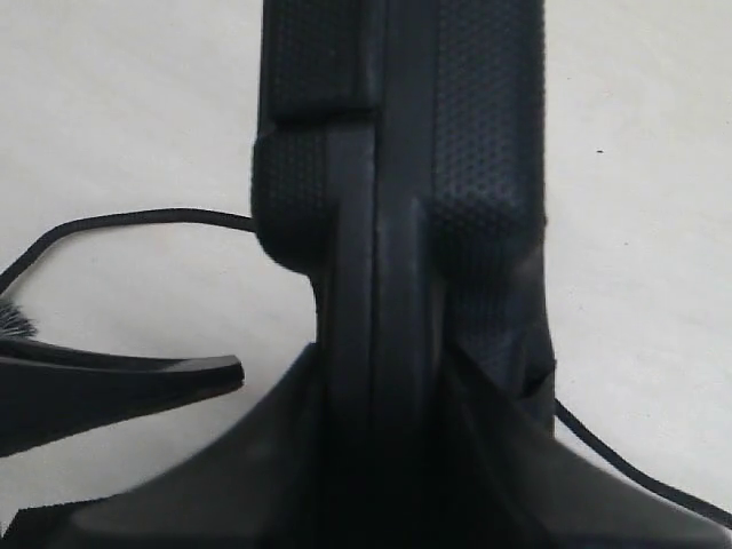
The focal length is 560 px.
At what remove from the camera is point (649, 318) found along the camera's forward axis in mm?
306

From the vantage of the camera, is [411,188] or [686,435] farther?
[686,435]

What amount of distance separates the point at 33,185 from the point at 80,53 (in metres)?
0.088

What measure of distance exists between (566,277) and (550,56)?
13.0cm

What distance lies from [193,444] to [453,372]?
0.253m

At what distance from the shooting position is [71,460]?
0.316 meters

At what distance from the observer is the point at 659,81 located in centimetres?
32.5

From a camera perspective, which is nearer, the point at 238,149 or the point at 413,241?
the point at 413,241

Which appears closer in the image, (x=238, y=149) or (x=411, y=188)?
(x=411, y=188)

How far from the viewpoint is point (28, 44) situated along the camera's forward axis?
0.359 m

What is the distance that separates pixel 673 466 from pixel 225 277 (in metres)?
0.260

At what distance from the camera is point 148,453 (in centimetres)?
31.3

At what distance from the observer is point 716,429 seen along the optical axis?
0.968 feet

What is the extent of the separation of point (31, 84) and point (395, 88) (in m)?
0.340

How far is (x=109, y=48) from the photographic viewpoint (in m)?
0.354

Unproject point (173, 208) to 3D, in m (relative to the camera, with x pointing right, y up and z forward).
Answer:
(-0.113, 0.025, 0.334)

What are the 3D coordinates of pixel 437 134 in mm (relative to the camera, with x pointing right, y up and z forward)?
(13, 20, 98)

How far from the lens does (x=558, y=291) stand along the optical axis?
0.312m

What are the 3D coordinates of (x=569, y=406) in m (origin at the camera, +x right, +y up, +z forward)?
(0.108, -0.083, 0.302)

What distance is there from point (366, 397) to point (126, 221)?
28.1cm

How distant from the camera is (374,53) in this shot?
0.330 ft
